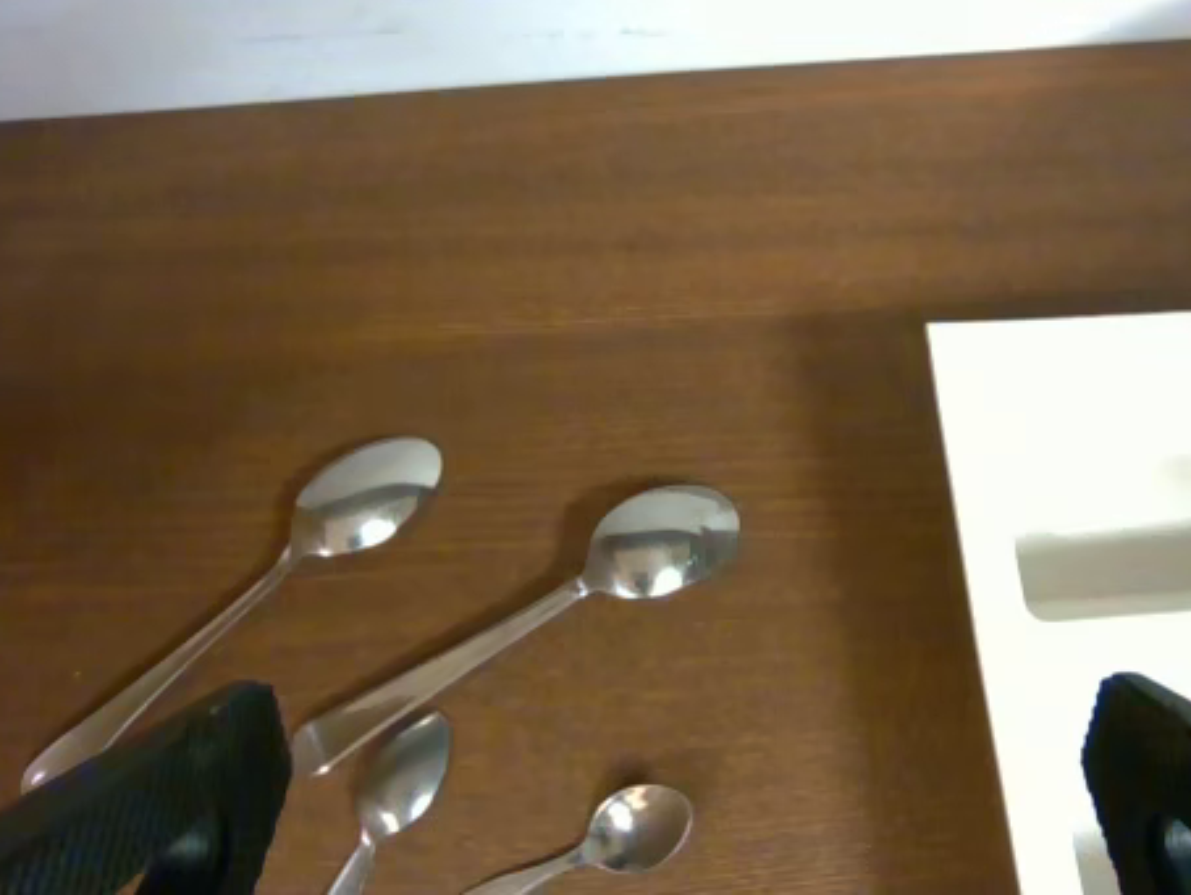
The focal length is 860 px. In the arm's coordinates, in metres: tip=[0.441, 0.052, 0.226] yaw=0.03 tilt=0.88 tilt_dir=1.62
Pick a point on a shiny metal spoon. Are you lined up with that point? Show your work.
Shiny metal spoon: at (365, 492)
Where the gripper would land if lowered vertically: (705, 781)
Offset right in the picture ≈ -0.137 m
Offset up in the picture ≈ 0.106 m
Picture right, in the arm's axes = (cos(yaw), sin(yaw)) = (cos(0.03), sin(0.03)) = (1.000, 0.030)
Picture up, in the arm's axes = (-sin(yaw), cos(yaw)) = (-0.030, 1.000)
Move = offset right × picture right + offset up × picture up = -0.137 × (1.000, 0.030) + 0.106 × (-0.030, 1.000) = (-0.140, 0.102) m
Target = tip + move = (0.441, 0.052) + (-0.140, 0.102) = (0.301, 0.154) m
Length of the move = √((-0.140)² + 0.102²) = 0.173 m
Lined up (within 0.02 m)? 0.173 ≥ 0.02, so no
